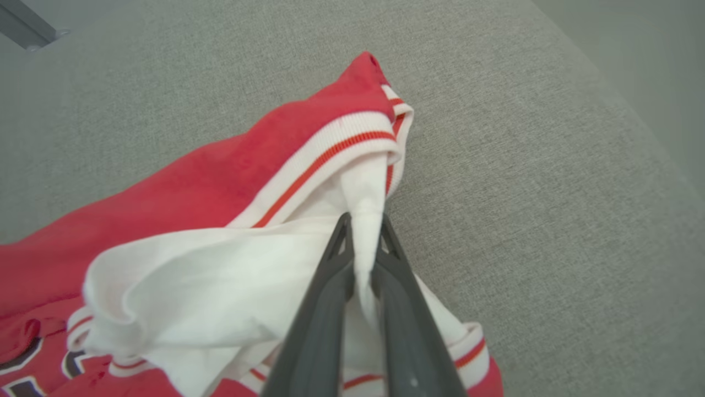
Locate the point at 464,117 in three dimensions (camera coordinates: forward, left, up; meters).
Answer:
(0.165, -0.069, 0.049)

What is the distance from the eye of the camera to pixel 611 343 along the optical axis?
12.5 centimetres

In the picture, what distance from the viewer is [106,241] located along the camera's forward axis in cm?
14.8

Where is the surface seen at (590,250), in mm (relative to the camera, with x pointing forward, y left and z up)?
(138, -125, -28)

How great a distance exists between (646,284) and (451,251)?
10.2 centimetres

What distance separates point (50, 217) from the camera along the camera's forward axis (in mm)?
164

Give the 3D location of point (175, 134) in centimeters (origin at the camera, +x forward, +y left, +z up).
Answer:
(17.6, 11.5, 4.1)

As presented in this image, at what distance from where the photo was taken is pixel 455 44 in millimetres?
185

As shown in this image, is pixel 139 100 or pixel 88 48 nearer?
pixel 139 100

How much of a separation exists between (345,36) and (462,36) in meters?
0.082

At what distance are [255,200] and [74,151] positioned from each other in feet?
0.494

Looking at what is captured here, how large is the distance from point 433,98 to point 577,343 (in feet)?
0.497

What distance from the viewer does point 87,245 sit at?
0.480ft

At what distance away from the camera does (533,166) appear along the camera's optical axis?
6.03 inches

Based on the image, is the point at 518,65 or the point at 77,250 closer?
the point at 77,250

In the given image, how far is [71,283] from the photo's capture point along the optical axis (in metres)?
0.143

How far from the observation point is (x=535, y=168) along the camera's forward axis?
15.3 centimetres

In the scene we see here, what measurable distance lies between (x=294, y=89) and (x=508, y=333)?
0.186 m

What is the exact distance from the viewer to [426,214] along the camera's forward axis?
0.147 meters

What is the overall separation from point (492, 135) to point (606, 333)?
116mm

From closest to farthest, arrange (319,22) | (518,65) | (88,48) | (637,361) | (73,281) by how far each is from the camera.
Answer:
1. (637,361)
2. (73,281)
3. (518,65)
4. (319,22)
5. (88,48)

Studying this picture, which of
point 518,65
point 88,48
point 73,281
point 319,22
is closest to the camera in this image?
point 73,281

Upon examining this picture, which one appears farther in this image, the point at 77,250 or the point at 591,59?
the point at 591,59
